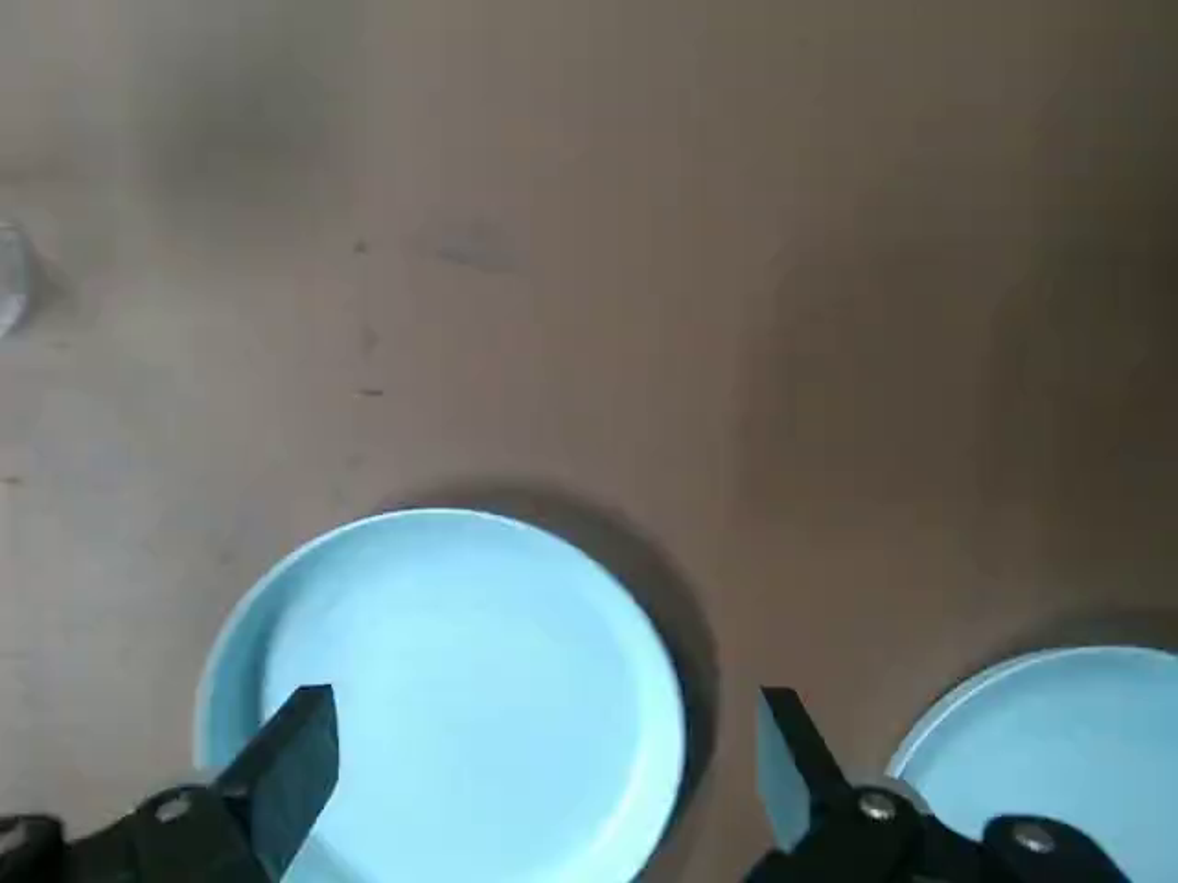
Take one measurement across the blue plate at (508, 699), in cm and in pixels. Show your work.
Actual span ≈ 18.6 cm
Edges: (197, 696), (680, 696)
Span in the image = 680 - 197 = 483 px
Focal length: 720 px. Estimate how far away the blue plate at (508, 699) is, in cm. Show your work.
Distance = focal length · actual span / span in the image = 720 · 18.6 / 483 = 27.7 cm
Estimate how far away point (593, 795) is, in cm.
29.3
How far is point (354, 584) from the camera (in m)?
0.282
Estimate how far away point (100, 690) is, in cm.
28.6
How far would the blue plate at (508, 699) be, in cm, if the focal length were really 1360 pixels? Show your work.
Distance = focal length · actual span / span in the image = 1360 · 18.6 / 483 = 52.4 cm
